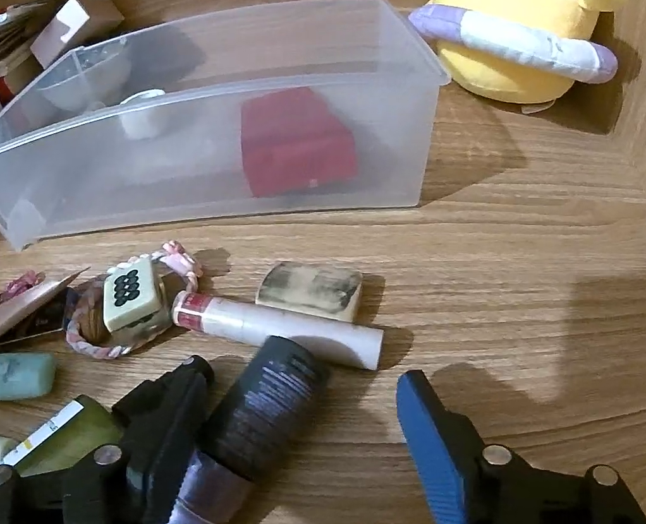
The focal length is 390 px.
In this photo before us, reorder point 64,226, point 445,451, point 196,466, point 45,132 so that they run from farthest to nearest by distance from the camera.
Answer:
point 64,226 > point 45,132 > point 196,466 > point 445,451

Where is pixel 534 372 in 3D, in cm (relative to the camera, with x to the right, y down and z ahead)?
(8.4, 4.2, 13.3)

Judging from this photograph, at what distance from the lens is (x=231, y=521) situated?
10.6 cm

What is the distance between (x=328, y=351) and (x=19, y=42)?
0.394 m

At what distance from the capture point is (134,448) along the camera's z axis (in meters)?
0.071

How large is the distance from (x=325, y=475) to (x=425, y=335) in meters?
0.066

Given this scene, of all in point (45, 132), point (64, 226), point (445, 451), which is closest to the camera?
point (445, 451)

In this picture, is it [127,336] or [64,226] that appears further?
[64,226]

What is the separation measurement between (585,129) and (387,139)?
0.692 ft

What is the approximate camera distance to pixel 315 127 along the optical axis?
156 millimetres

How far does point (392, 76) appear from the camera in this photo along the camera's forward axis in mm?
138

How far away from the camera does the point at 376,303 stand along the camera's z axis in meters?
0.160

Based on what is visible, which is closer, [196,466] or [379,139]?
[196,466]

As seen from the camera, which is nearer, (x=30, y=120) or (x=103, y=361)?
(x=103, y=361)

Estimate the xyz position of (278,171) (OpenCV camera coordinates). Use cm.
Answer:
(-2.0, -4.2, 17.5)

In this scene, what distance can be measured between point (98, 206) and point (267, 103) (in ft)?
0.368

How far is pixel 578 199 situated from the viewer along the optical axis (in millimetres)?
196

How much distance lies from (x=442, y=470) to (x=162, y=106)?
15.8cm

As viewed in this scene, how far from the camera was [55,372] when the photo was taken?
0.469 feet

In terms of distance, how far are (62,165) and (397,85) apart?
0.161 metres

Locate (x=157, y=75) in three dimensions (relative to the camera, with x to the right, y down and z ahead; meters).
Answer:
(-0.132, -0.154, 0.272)

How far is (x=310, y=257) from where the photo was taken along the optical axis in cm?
17.8

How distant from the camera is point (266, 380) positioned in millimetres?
113
